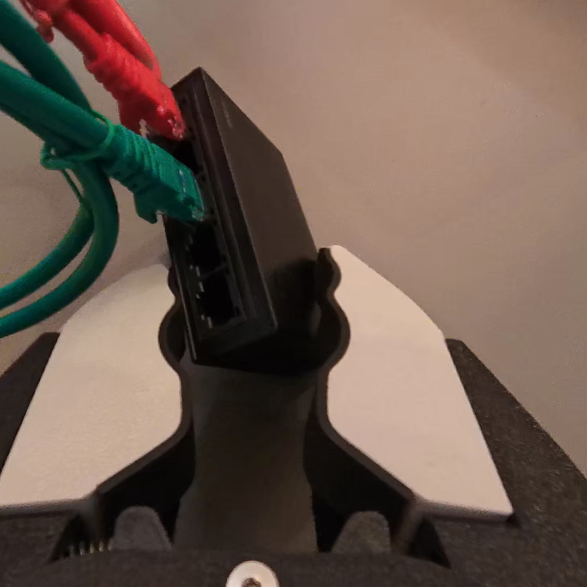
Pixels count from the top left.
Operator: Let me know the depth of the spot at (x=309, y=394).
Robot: Looks like 5.7 inches.
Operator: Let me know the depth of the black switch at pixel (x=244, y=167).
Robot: Looks like 4.8 inches.
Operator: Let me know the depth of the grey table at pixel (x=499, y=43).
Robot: Looks like 6.8 inches.
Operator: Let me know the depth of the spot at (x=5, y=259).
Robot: Looks like 7.5 inches.
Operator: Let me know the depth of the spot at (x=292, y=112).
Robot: Looks like 7.2 inches.
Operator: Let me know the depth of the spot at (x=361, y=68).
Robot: Looks like 7.2 inches.
